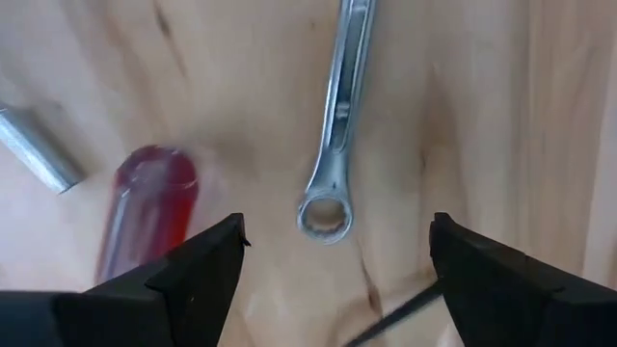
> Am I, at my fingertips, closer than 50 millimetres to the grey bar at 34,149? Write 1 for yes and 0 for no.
0
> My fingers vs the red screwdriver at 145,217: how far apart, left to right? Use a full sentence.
The horizontal offset in the image from the tool tip to the red screwdriver at 145,217 is 0.065 metres left.
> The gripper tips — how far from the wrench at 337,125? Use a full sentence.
The gap between the jaw tips and the wrench at 337,125 is about 0.036 metres.
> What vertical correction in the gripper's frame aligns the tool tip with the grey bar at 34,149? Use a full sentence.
The up/down offset of the grey bar at 34,149 from the tool axis, in gripper coordinates, is 0.026 metres up.
